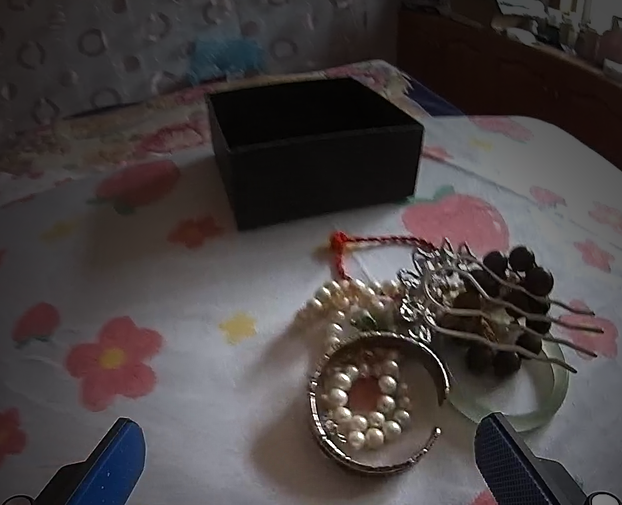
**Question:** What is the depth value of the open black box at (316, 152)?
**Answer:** 238 mm

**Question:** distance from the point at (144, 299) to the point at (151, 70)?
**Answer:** 1990 mm

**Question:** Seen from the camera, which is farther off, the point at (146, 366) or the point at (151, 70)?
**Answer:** the point at (151, 70)

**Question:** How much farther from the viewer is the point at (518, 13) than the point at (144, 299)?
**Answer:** 1163 mm

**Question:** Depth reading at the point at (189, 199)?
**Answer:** 291 mm

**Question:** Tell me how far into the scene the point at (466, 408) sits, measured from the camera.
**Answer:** 160 mm

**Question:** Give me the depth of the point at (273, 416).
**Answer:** 160 mm

